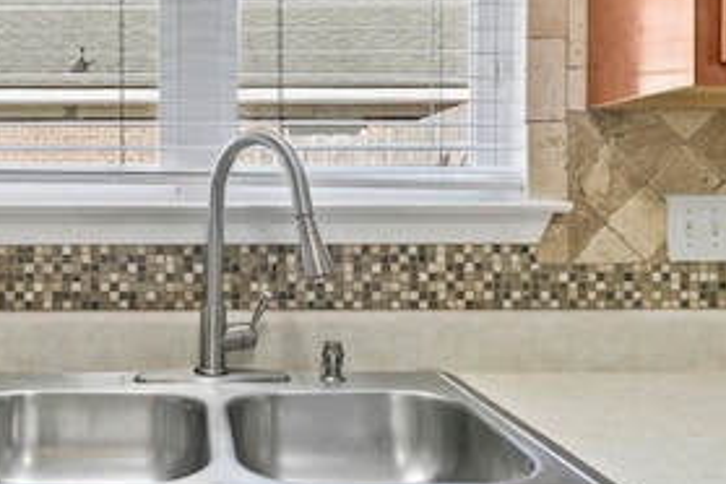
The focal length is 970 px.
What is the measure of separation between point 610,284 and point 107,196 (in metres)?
0.89

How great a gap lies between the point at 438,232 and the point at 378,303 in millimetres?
159

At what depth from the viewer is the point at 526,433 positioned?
135cm

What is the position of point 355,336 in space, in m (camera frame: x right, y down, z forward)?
(-0.02, 0.16, 1.70)

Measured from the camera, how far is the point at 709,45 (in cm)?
142

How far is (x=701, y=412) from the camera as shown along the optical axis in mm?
1502

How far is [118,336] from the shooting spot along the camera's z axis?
5.32 ft

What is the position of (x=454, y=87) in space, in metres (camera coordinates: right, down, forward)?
(0.16, -0.28, 1.81)

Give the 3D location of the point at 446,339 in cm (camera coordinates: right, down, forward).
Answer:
(14, 17, 173)

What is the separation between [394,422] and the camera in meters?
1.58

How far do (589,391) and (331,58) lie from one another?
0.71m

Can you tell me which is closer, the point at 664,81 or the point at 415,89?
the point at 664,81

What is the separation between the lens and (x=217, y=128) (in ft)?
5.63

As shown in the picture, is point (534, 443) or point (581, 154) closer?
point (534, 443)

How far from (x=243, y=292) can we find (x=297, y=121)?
1.07ft

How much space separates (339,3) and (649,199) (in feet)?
2.09

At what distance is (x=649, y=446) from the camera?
1.31 meters

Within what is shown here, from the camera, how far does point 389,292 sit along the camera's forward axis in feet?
5.65

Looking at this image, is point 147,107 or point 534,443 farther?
point 147,107

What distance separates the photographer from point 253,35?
1.73m

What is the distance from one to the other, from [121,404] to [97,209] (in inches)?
13.0
